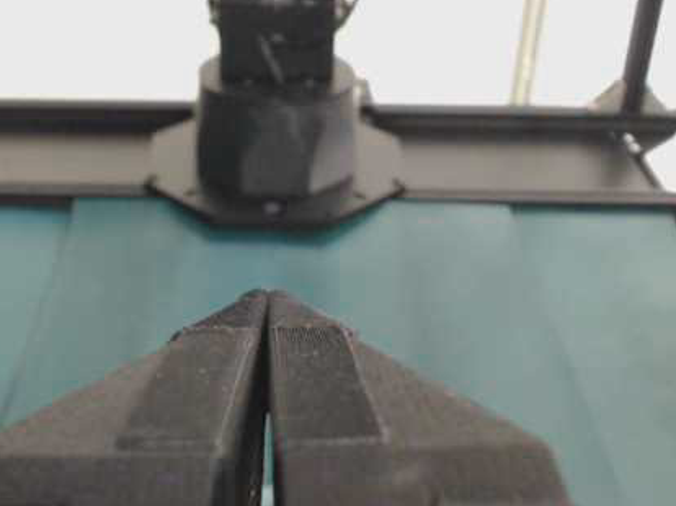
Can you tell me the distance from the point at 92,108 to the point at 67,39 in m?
0.237

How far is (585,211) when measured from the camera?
709 mm

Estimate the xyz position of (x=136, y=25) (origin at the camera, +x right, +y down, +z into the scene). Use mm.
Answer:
(-196, -222, 1007)

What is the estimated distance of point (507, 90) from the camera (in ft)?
3.508

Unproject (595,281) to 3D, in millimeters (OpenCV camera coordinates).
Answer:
(154, 17, 628)

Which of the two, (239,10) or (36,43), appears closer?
(239,10)

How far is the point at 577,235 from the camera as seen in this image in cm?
67.9

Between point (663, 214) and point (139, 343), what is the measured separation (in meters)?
0.371

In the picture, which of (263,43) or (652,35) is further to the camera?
(652,35)

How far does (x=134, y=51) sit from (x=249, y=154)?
1.321ft

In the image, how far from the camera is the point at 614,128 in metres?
0.836

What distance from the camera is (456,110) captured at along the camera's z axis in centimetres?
83.9

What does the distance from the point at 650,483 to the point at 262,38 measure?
340 millimetres

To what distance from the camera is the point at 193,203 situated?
0.675 metres

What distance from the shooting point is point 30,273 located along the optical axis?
24.00 inches

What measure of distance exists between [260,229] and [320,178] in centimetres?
5.7

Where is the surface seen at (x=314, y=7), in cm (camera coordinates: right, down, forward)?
(-1.4, -14.6, 61.8)

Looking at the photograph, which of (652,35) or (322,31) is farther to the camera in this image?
(652,35)

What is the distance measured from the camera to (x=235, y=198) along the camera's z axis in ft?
2.234

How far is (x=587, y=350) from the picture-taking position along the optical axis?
565 mm

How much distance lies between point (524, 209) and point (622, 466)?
0.851 feet
